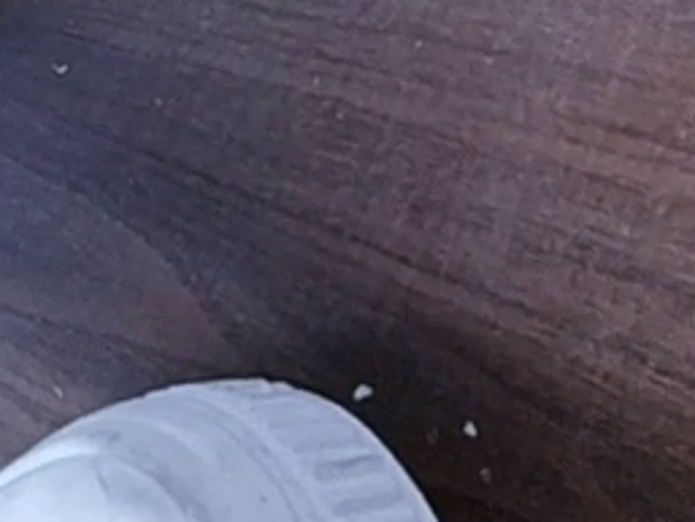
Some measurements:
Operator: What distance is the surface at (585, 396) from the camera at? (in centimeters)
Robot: 13.8cm
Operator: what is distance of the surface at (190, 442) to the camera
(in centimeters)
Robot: 11.9cm
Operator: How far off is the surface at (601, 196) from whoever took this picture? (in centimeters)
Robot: 14.6cm
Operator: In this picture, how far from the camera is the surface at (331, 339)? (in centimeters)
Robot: 16.5cm
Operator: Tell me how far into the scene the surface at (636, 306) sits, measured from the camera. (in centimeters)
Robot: 13.8cm
